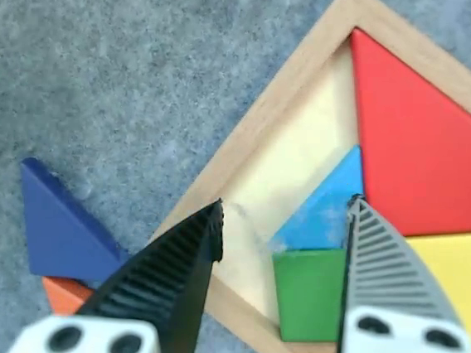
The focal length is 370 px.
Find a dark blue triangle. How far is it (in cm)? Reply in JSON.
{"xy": [70, 245], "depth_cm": 14.6}
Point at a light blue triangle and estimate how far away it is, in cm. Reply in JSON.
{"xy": [317, 226], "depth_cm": 12.8}
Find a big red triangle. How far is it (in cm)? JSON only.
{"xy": [434, 164], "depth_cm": 11.8}
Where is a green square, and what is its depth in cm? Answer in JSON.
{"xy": [309, 276], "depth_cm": 13.0}
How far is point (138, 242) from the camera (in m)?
0.151
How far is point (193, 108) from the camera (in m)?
0.137
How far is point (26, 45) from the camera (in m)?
0.143
